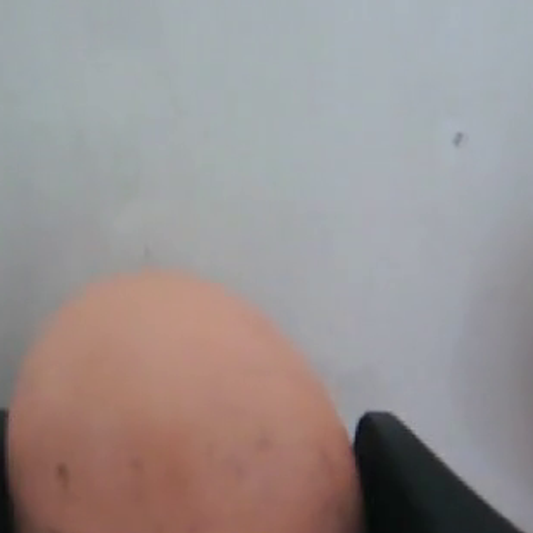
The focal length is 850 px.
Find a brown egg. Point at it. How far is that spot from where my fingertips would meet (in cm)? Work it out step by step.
Where the fingertips would meet: at (190, 473), depth: about 12.0 cm
Brown egg: at (183, 476), depth: about 8.8 cm
Forward = object depth - fingertip depth = 8.8 - 12.0 = -3.2 cm
Right of the fingertips: about -0.1 cm
Down from the fingertips: about -0.8 cm
Distance = sqrt(forward^2 + right^2 + down^2) = sqrt((-3.2)^2 + (-0.1)^2 + (-0.8)^2) = 3.3 cm
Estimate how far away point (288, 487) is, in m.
0.090
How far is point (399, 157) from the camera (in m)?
0.142
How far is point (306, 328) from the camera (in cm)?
14.0
